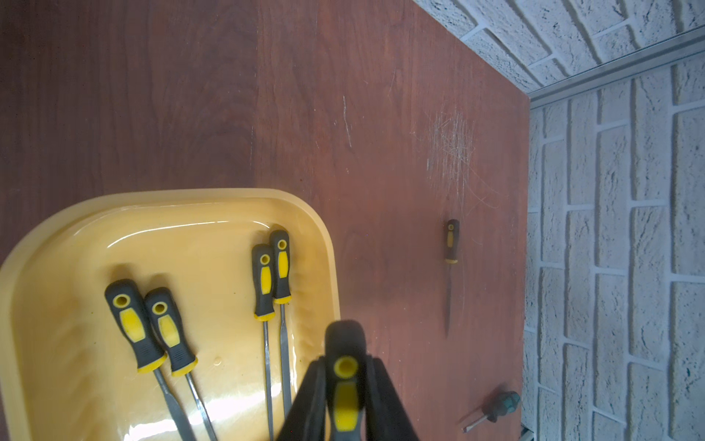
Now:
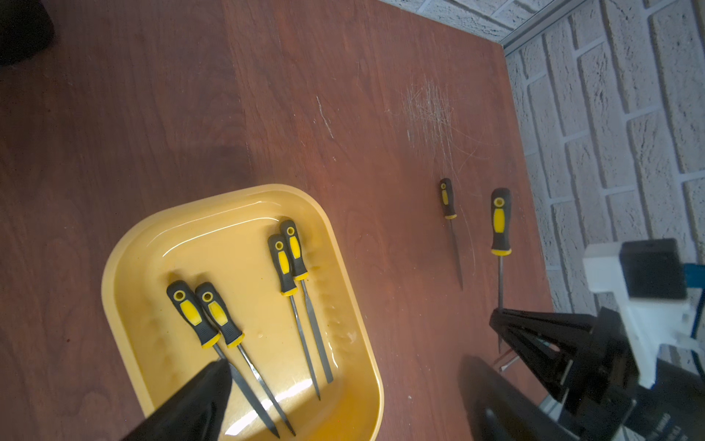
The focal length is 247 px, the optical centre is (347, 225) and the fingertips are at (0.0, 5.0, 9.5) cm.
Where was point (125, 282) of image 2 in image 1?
[42, 278]
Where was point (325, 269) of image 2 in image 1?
[311, 297]
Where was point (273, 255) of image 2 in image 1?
[255, 268]
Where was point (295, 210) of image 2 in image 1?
[293, 222]
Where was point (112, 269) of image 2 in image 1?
[20, 264]
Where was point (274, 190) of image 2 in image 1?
[274, 198]
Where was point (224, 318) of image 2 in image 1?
[176, 338]
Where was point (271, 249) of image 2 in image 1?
[255, 262]
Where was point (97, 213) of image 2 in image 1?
[30, 168]
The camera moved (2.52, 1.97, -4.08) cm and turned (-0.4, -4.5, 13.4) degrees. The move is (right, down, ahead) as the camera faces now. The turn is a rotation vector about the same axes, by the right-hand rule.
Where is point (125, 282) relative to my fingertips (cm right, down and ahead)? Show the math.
Same point in image 1: (42, 278)
Lens distortion: small
With the camera's turn undone = (42, 278) rotated by (0.4, 4.5, -13.4) degrees = (105, 333)
Disparity in y = 333 − 282 = 51 px
Pixels from centre = 333 − 225 = 108 px
Depth = (focal length × move down − pixels from centre × move ahead) / disparity = (247 × 1.97 − 108 × (-4.08)) / 51 = (486.59 − (-440.64)) / 51 = 927.23 / 51 = 18.2 cm
Right of the camera ≈ -16.5 cm
Down from the camera ≈ 3.9 cm
Offset = (right, down, depth) − fingertips = (-16.5, 3.9, 18.2) − (0.0, 5.0, 9.5) = (-16.5, -1.1, 8.7) cm
Between the fingers? no
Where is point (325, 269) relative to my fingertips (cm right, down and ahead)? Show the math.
Same point in image 1: (311, 297)
Lens distortion: small
With the camera's turn undone = (311, 297) rotated by (0.4, 4.5, -13.4) degrees = (348, 299)
Disparity in y = 299 − 269 = 30 px
Pixels from centre = 299 − 225 = 74 px
Depth = (focal length × move down − pixels from centre × move ahead) / disparity = (247 × 1.97 − 74 × (-4.08)) / 30 = (486.59 − (-301.92)) / 30 = 788.51 / 30 = 26.3 cm
Right of the camera ≈ -2.4 cm
Down from the camera ≈ 4.4 cm
Offset = (right, down, depth) − fingertips = (-2.4, 4.4, 26.3) − (0.0, 5.0, 9.5) = (-2.4, -0.6, 16.8) cm
Between the fingers? no
